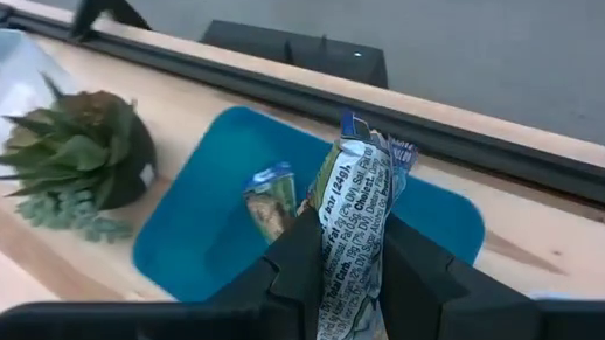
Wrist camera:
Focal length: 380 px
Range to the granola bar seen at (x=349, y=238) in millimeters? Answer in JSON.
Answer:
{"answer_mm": 92}
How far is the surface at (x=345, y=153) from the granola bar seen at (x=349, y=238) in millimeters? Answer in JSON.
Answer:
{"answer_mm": 21}
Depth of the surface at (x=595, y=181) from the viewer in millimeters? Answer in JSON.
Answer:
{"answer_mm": 226}
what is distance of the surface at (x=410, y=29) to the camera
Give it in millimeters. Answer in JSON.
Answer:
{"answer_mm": 1282}
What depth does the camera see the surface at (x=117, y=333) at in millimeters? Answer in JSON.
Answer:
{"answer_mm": 36}
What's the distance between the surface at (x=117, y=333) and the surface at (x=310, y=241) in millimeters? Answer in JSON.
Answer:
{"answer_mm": 51}
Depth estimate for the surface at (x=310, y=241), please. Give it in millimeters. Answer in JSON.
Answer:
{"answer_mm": 83}
